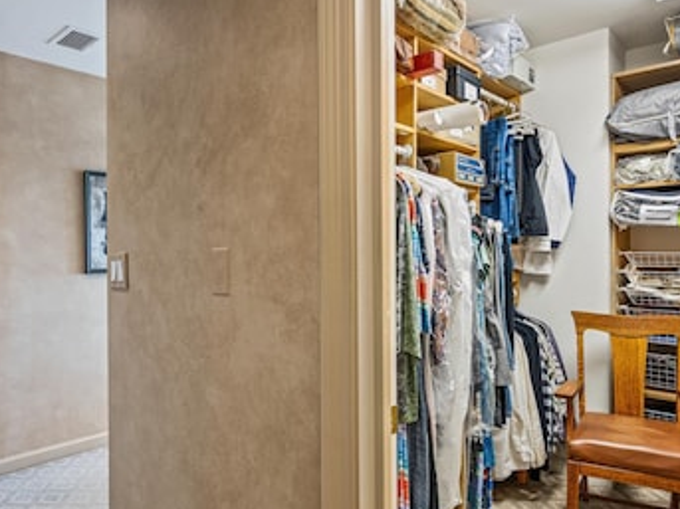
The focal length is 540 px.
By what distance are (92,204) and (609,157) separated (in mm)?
3132

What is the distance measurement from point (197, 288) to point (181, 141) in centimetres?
40

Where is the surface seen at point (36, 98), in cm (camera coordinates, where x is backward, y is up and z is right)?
(-317, 94, -184)

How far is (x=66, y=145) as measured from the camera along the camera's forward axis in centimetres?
331

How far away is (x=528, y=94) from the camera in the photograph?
11.1ft

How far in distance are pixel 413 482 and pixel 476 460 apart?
510 mm

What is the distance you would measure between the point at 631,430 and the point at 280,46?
2.21 metres

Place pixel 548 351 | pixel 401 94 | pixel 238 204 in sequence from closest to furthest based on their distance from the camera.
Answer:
pixel 238 204 < pixel 401 94 < pixel 548 351

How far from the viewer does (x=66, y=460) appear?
3247 millimetres

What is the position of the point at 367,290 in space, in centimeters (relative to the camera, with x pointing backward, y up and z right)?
(-104, -7, 5)

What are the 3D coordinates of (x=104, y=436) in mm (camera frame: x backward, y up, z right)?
(-3478, -1205, -1566)

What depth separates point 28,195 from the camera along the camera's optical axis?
3140 millimetres

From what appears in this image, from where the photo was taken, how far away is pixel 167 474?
1.48 meters

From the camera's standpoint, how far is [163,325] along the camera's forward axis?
1.50 m

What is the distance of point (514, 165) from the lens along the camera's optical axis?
307 centimetres

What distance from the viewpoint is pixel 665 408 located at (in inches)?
116

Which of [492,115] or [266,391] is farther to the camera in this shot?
[492,115]

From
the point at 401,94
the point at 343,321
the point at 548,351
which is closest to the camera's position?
the point at 343,321

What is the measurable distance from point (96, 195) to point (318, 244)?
2829mm

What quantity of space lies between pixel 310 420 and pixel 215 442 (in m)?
0.36

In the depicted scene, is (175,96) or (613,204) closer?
(175,96)

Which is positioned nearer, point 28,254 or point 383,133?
point 383,133

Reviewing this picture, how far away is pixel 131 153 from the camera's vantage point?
5.43ft
